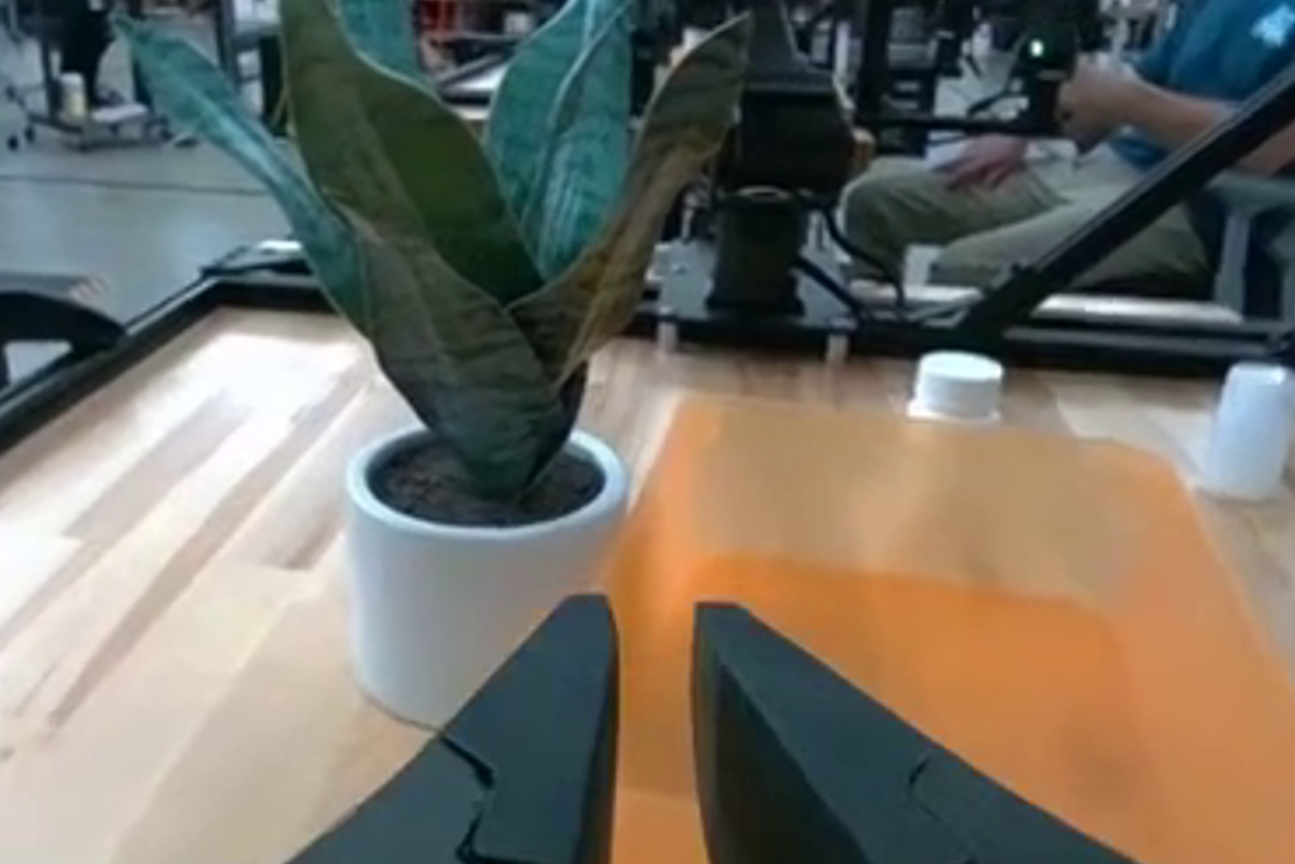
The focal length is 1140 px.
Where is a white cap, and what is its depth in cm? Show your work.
Position in the image: (960, 379)
Edge pixels: (913, 382), (1000, 392)
Size in pixels = √((1000 - 913)² + (392 - 382)²) = 88 px
Real size ≈ 3.7 cm
Distance from the camera = focal length × real size / size in pixels = 1140 × 3.7 / 88 = 47.9 cm
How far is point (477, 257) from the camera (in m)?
0.314
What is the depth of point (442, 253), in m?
0.314
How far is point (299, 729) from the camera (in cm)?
35.9
